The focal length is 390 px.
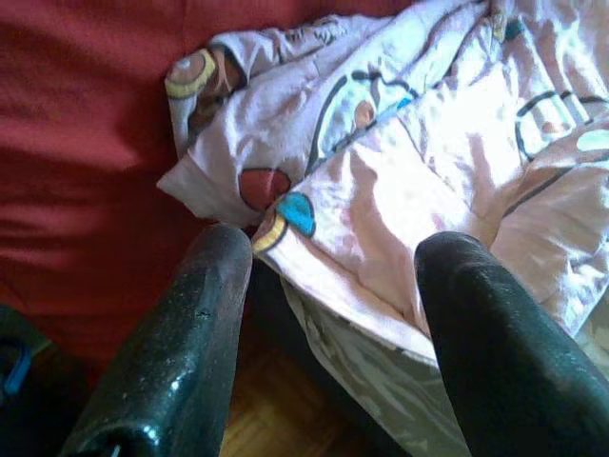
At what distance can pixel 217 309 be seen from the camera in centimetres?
6.6

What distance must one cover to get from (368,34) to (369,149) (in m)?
0.178

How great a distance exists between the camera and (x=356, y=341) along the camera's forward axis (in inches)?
17.86

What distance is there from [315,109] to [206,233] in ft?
1.141

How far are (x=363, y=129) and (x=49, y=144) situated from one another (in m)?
0.311

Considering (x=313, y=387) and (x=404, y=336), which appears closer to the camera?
(x=404, y=336)

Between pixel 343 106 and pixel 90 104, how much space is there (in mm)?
253

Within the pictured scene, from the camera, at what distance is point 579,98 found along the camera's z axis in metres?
0.546

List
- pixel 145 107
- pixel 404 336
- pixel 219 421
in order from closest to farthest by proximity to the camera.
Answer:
pixel 219 421
pixel 404 336
pixel 145 107

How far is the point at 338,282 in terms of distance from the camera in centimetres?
37.2

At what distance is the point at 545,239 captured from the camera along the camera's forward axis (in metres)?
0.329

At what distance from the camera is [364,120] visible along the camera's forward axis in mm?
435

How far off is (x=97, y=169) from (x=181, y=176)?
0.274ft

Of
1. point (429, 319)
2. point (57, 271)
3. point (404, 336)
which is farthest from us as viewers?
point (57, 271)

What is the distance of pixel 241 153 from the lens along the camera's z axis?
402 mm

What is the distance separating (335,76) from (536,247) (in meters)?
0.270

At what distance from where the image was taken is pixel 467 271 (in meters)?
0.077

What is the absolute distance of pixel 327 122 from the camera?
0.420 meters

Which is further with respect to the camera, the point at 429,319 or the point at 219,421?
the point at 429,319

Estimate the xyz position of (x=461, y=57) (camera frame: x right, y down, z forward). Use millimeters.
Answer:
(217, -244, 543)

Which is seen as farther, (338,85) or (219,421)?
(338,85)

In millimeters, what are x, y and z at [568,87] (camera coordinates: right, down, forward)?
(376, -206, 552)

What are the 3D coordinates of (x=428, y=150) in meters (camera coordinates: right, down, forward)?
(0.140, -0.091, 0.448)
